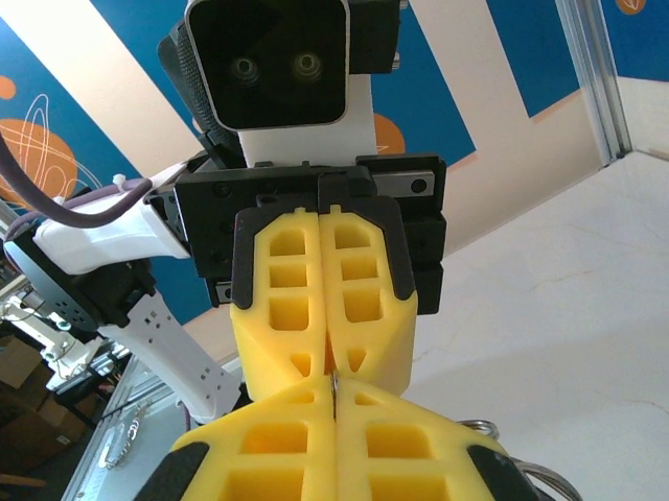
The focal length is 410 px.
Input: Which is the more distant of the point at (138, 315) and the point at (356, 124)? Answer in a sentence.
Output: Of the point at (138, 315) and the point at (356, 124), the camera is farther from the point at (138, 315).
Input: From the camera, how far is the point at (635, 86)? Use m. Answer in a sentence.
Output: The distance from the camera to the point at (635, 86) is 0.66 meters.
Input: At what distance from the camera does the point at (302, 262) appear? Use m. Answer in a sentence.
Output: The camera sees the point at (302, 262) at a depth of 0.12 meters.
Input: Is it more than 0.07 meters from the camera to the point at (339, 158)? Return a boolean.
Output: True
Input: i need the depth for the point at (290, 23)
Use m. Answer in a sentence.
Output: As far as I can tell, the point at (290, 23) is 0.11 meters from the camera.
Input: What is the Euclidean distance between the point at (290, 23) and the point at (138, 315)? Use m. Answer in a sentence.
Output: The segment joining the point at (290, 23) and the point at (138, 315) has a length of 0.42 meters.
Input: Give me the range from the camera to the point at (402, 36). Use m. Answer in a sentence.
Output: Along the camera's viewing axis, the point at (402, 36) is 0.66 meters out.
